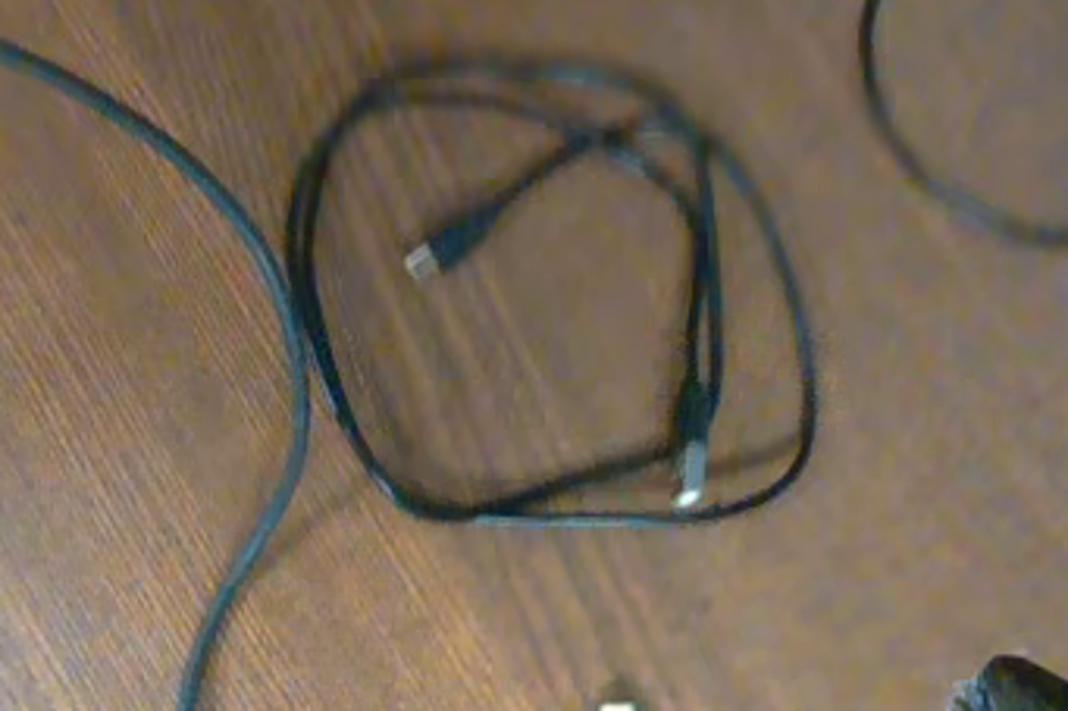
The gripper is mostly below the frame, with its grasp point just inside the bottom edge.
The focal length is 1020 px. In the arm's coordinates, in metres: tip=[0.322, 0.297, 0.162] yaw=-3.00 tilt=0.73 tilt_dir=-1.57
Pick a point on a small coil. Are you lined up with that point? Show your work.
Small coil: pixel (559, 515)
Going straight down, the gripper lands at: (404, 644)
Offset right in the image ≈ 0.040 m
Offset up in the image ≈ 0.034 m
Image right, in the arm's axes = (cos(yaw), sin(yaw)) = (cos(-3.00), sin(-3.00)) = (-0.990, -0.141)
Image up, in the arm's axes = (-sin(yaw), cos(yaw)) = (0.141, -0.990)
Move = offset right · image right + offset up · image up = 0.040 · (-0.990, -0.141) + 0.034 · (0.141, -0.990) = (-0.035, -0.039) m
New position = tip + move = (0.322, 0.297) + (-0.035, -0.039) = (0.287, 0.258) m
Length of the move = √((-0.035)² + (-0.039)²) = 0.052 m
Lined up (within 0.02 m)? 0.052 ≥ 0.02, so no
